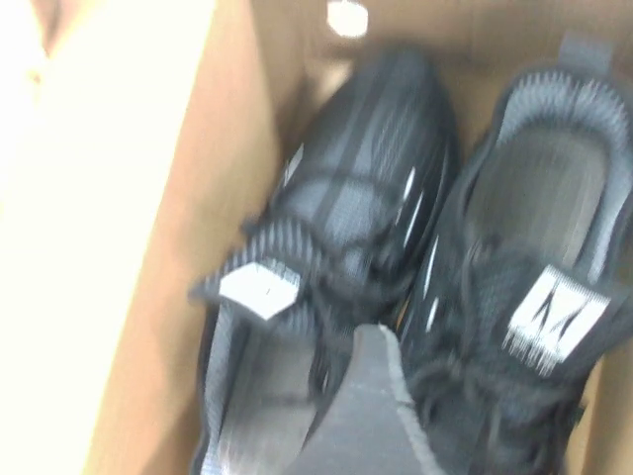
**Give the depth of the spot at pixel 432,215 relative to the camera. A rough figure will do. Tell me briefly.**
The z-distance from the camera to the spot at pixel 432,215 is 32 centimeters.

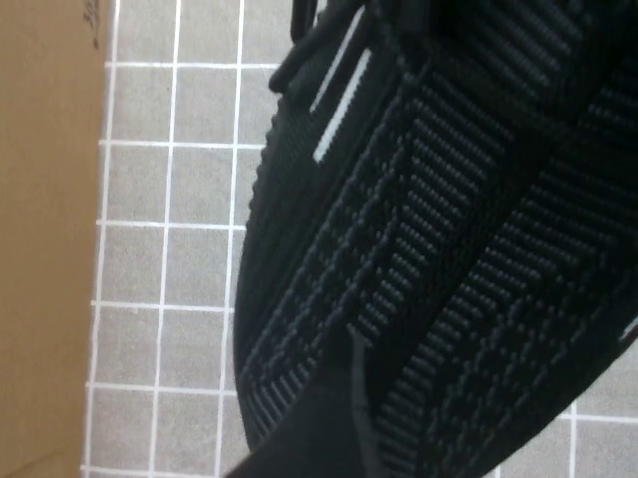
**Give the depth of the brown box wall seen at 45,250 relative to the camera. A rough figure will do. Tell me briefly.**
The z-distance from the camera to the brown box wall seen at 45,250 is 30 centimeters.

